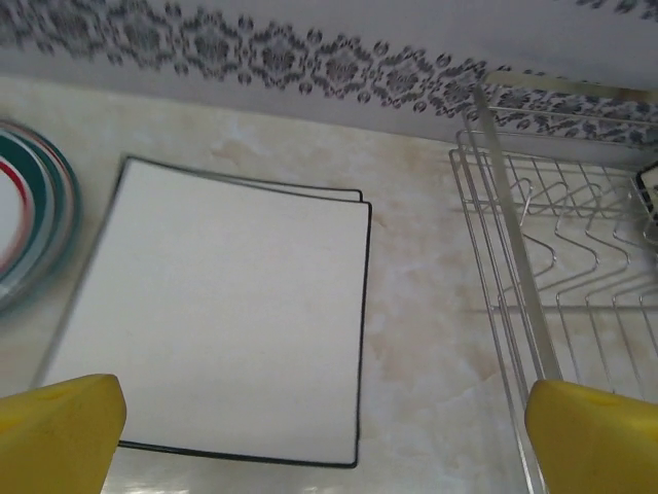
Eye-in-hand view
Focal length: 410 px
the rack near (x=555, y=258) left-right offset relative to the gripper (inches; count left as positive): -9.5
the white-backed squares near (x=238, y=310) horizontal side vs hand: left
remaining stroke from the gripper tips to the white-backed squares (inches): 7.9
